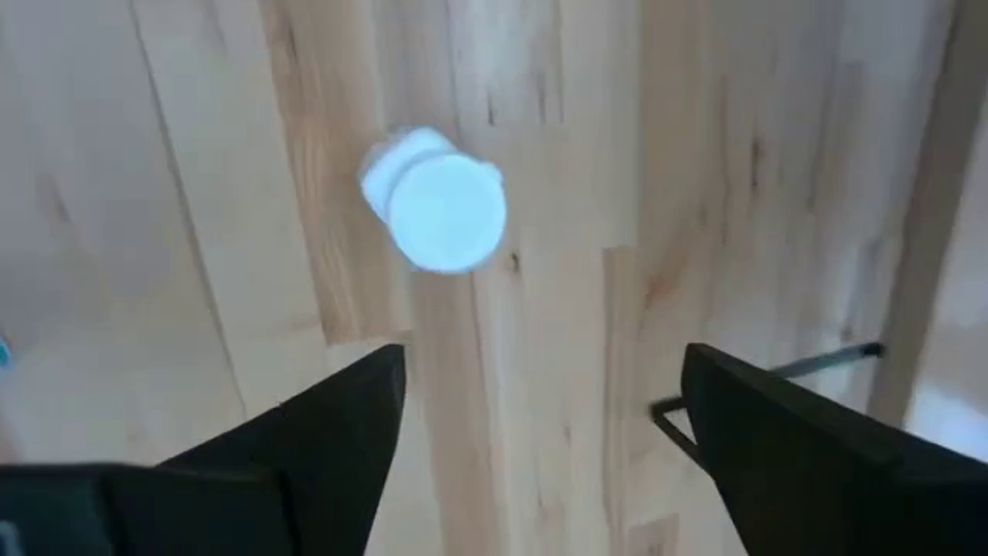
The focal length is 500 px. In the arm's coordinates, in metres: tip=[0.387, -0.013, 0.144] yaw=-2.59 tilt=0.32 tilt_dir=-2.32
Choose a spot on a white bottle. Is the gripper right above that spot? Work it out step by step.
White bottle: at (434, 190)
Spot straight below the gripper: (428, 239)
Gap right in the picture ≈ -0.012 m
Gap up in the picture ≈ 0.032 m
Picture right, in the arm's axes = (cos(yaw), sin(yaw)) = (cos(-2.59), sin(-2.59)) = (-0.852, -0.524)
Picture up, in the arm's axes = (-sin(yaw), cos(yaw)) = (0.524, -0.852)
Move = gap right · picture right + gap up · picture up = -0.012 · (-0.852, -0.524) + 0.032 · (0.524, -0.852) = (0.027, -0.021) m
New position = tip + move = (0.387, -0.013) + (0.027, -0.021) = (0.414, -0.034) m
Distance to move = √(0.027² + (-0.021)²) = 0.034 m
Lined up (within 0.02 m)? 0.034 ≥ 0.02, so no
